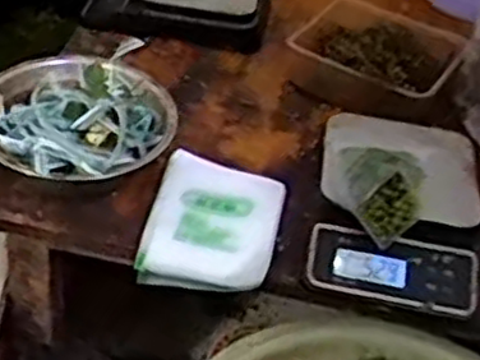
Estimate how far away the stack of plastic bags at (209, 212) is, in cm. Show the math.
Edges: (232, 168), (192, 289)
True span ≈ 11.8 cm
Span in the image = √((232 − 192)² + (289 − 168)²) = 127 px
Focal length ≈ 880 px
Depth = focal length × true span / span in the image = 880 × 11.8 / 127 = 81.8 cm
